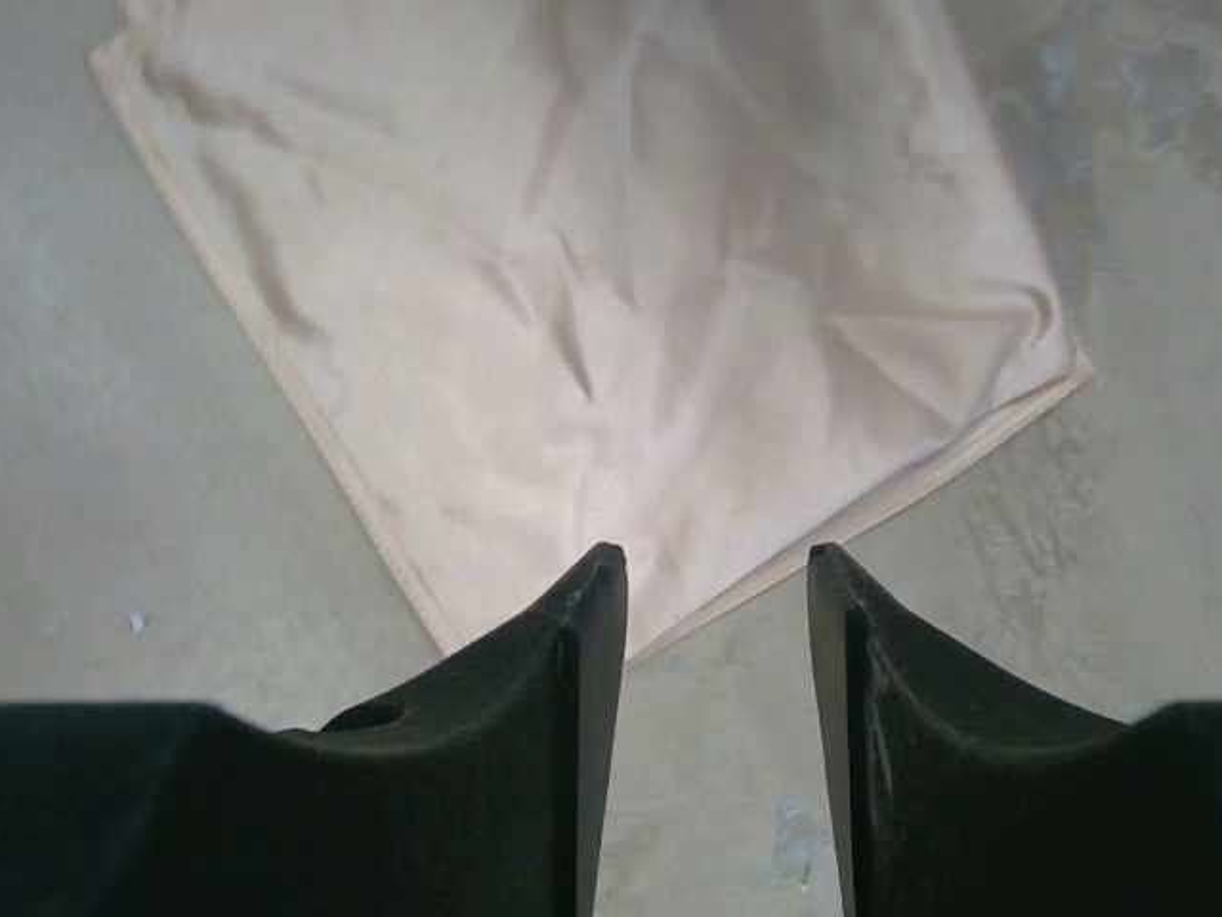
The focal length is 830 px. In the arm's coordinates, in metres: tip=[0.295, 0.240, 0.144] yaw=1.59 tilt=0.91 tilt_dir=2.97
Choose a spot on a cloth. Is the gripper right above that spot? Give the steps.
Cloth: pixel (617, 243)
Where the gripper would land: (626, 513)
Error right in the picture ≈ -0.004 m
Error up in the picture ≈ 0.090 m
Picture right, in the arm's axes = (cos(yaw), sin(yaw)) = (cos(1.59), sin(1.59)) = (-0.019, 1.000)
Picture up, in the arm's axes = (-sin(yaw), cos(yaw)) = (-1.000, -0.019)
Move = error right * picture right + error up * picture up = -0.004 * (-0.019, 1.000) + 0.090 * (-1.000, -0.019) = (-0.090, -0.006) m
Goal = tip + move = (0.295, 0.240) + (-0.090, -0.006) = (0.205, 0.234) m
Length of the move = sqrt((-0.090)^2 + (-0.006)^2) = 0.090 m
Lined up (within 0.02 m)? 0.090 >= 0.02, so no
